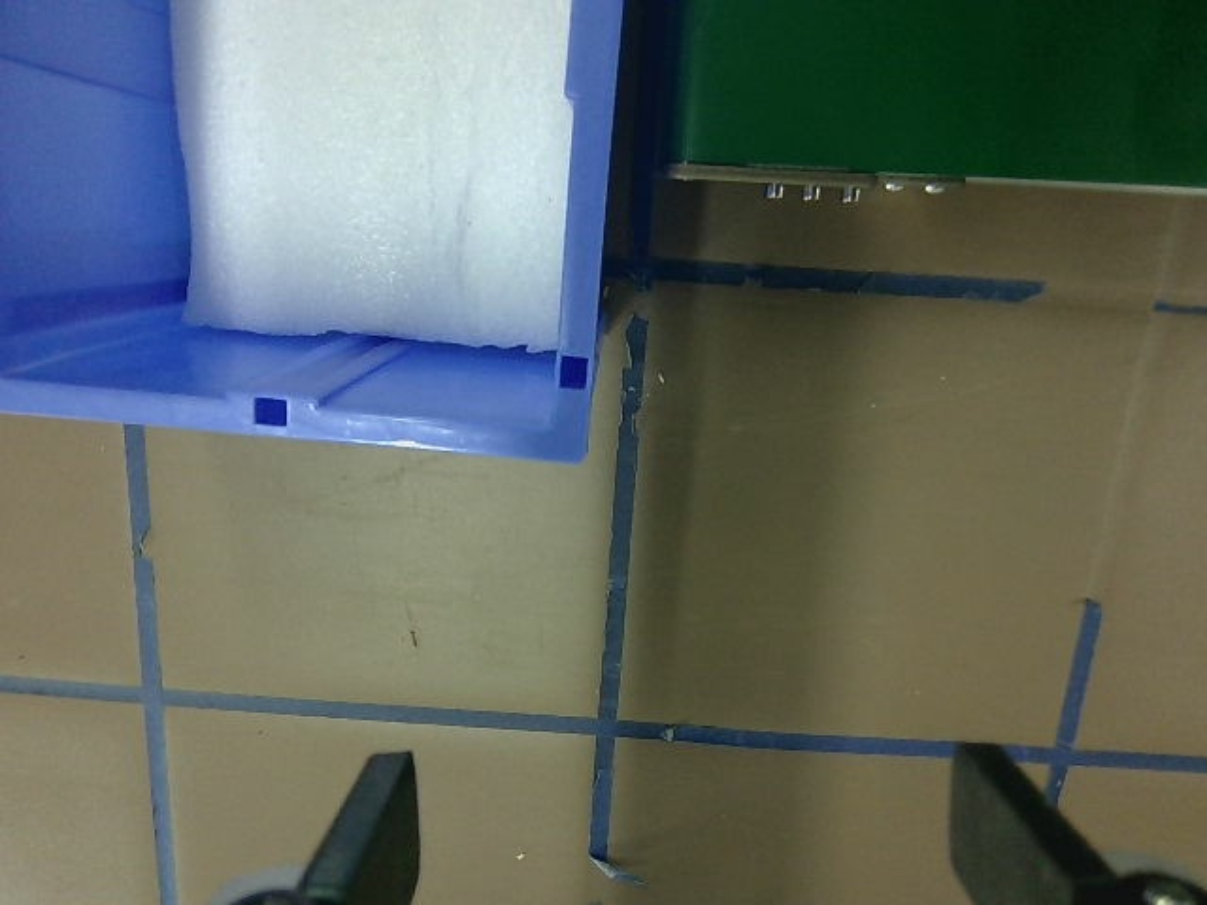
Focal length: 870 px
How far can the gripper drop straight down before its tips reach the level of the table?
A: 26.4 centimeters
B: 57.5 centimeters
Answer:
A
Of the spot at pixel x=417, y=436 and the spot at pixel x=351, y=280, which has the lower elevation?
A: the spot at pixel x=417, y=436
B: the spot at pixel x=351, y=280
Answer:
B
